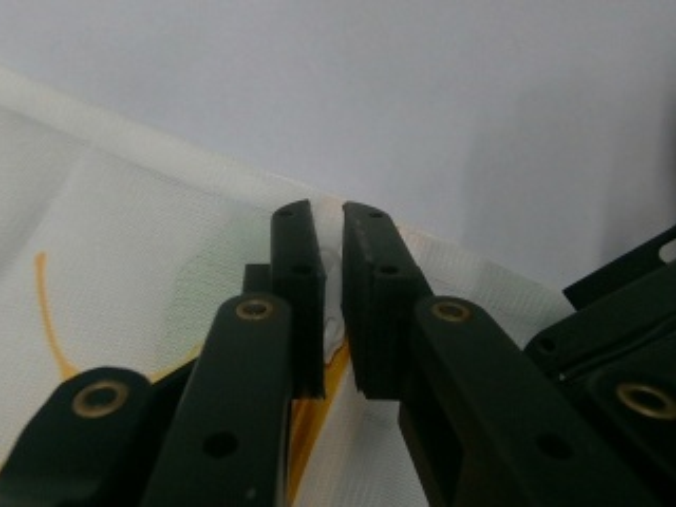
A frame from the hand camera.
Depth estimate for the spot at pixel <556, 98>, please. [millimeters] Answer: About 152 millimeters
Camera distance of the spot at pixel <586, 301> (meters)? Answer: About 0.107 meters
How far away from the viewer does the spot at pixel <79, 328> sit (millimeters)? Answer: About 100 millimeters
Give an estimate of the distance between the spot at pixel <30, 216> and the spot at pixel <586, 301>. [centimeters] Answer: About 13.2 centimeters
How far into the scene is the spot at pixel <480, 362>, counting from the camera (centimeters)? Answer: About 5.5 centimeters
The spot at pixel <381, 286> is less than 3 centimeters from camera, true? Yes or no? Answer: No
